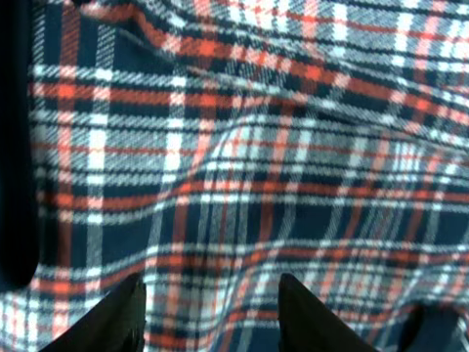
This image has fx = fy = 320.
**Question:** how far ahead along the gripper direction is the plaid cloth seen at [276, 137]
In millimetres, please.
**Answer:** 62 mm.

**Question:** Estimate the sideways and vertical offset of the plaid cloth seen at [276, 137] from the gripper's line of sight. In millimetres, please.
**Answer:** Right by 27 mm / up by 27 mm.

